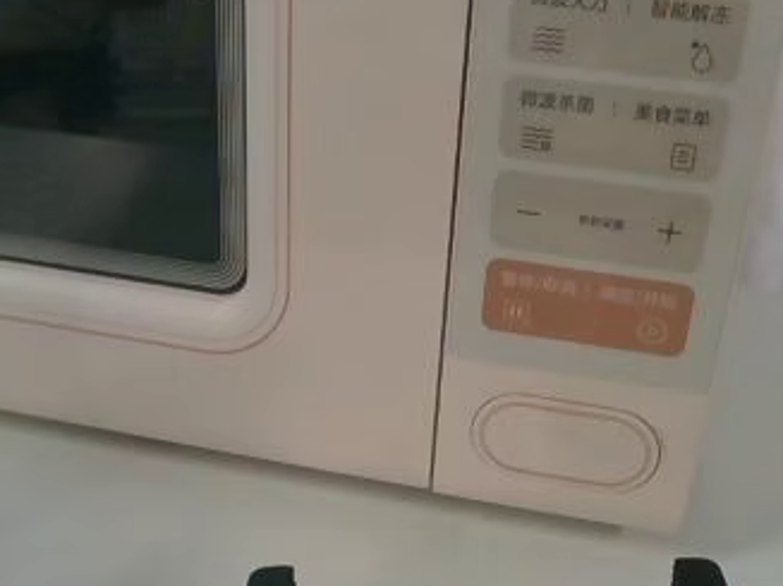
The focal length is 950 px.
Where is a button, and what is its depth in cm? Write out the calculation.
Position in the image: (568, 441)
Endpoints: (472, 425), (658, 456)
Apparent span = √((658 - 472)² + (456 - 425)²) = 189 px
Actual span ≈ 5.8 cm
Depth = focal length × actual span / apparent span = 950 × 5.8 / 189 = 29.2 cm
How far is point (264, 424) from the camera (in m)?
0.313
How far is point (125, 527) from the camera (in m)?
0.303
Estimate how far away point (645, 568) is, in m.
0.307
